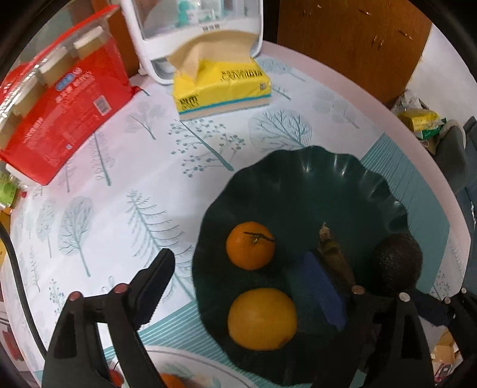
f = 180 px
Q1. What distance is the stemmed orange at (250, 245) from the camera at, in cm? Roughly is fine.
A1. Roughly 13 cm from the viewpoint.

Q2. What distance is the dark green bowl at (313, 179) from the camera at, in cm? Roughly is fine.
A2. Roughly 18 cm from the viewpoint.

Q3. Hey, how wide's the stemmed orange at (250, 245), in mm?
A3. Around 38 mm, I'd say.

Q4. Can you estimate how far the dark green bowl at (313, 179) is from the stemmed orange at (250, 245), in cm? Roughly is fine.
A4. Somewhere around 10 cm.

